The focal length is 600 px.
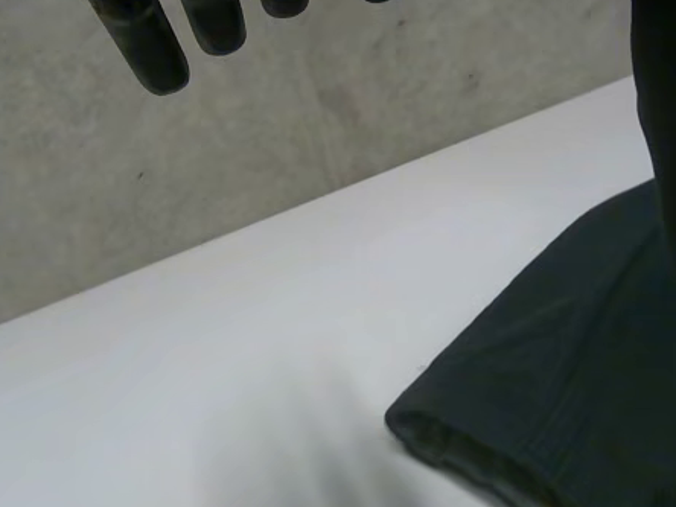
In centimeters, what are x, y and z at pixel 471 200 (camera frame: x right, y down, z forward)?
(13.6, -5.4, 59.8)

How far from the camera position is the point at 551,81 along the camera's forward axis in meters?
0.792

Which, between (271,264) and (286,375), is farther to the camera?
(271,264)

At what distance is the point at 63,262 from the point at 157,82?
55.1cm

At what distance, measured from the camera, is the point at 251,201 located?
0.727 meters

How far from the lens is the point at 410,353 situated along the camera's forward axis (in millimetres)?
411

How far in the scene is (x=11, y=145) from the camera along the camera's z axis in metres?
0.635

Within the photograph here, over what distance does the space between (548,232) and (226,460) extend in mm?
310

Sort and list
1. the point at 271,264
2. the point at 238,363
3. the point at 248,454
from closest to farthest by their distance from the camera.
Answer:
the point at 248,454
the point at 238,363
the point at 271,264

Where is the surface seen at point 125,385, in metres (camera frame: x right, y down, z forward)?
(-0.165, 0.103, 0.490)

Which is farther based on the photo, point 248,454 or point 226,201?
point 226,201

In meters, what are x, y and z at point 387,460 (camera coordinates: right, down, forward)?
(0.028, 0.115, 0.337)

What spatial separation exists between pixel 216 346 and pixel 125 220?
0.262 m

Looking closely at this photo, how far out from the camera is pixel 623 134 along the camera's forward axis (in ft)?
2.133

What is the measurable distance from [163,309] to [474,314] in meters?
0.314

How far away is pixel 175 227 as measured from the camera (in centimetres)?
71.1

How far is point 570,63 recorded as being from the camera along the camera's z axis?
0.790 metres

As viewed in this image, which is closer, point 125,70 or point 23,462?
point 23,462

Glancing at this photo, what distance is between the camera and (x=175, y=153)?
0.683 metres

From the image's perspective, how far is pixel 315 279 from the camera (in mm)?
551

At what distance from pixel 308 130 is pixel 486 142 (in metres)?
0.226

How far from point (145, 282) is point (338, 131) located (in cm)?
28.1

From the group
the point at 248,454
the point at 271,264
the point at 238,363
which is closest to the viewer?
the point at 248,454
